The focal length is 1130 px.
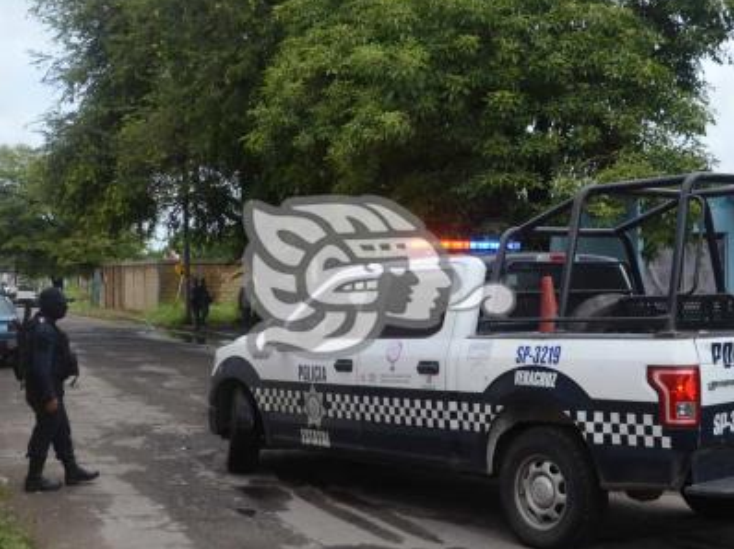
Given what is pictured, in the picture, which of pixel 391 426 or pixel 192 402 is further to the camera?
pixel 192 402

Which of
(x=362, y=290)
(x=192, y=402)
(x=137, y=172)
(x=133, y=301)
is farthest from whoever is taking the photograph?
(x=133, y=301)

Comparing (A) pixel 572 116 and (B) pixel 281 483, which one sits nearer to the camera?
(B) pixel 281 483

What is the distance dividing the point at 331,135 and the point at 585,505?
33.5 feet

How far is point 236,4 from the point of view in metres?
21.5

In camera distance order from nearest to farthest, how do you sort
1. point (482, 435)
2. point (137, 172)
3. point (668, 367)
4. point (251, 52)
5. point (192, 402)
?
point (668, 367)
point (482, 435)
point (192, 402)
point (251, 52)
point (137, 172)

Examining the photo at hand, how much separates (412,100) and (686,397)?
9769 mm

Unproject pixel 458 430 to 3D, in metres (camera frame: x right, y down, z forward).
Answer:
(0.61, 1.05, 7.54)

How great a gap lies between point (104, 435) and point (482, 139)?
6.88 meters

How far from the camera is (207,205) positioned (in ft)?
105

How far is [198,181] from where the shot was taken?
30.9m

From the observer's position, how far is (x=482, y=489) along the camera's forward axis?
9.10m

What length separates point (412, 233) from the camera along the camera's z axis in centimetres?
1104

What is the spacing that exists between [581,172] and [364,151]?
313 cm

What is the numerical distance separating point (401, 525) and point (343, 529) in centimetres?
41

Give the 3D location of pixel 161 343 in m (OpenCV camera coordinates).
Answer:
(-5.28, 1.78, 28.97)

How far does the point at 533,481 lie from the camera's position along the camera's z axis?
703 centimetres

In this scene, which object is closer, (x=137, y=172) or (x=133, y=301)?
(x=137, y=172)

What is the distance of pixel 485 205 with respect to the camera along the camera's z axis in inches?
683

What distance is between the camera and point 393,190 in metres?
17.6

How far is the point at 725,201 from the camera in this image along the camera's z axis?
19817 millimetres

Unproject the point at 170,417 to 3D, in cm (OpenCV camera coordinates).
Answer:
(-238, 173, 1365)

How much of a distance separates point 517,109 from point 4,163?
50.5 m
